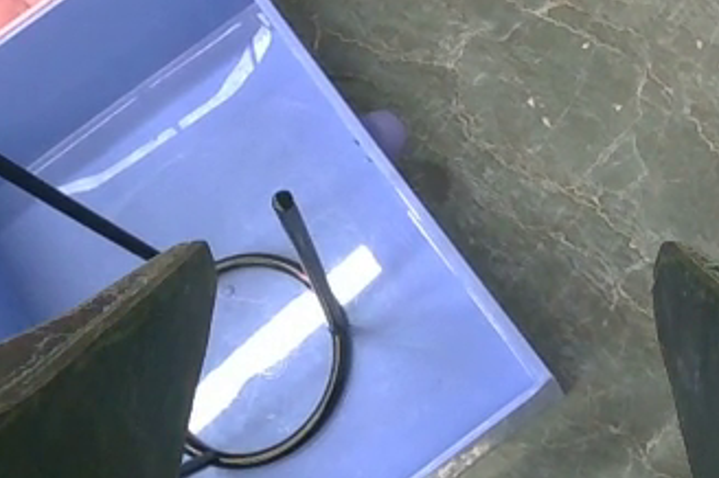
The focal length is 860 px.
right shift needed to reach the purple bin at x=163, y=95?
no
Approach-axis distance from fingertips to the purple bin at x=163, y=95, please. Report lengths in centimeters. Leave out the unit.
18.7
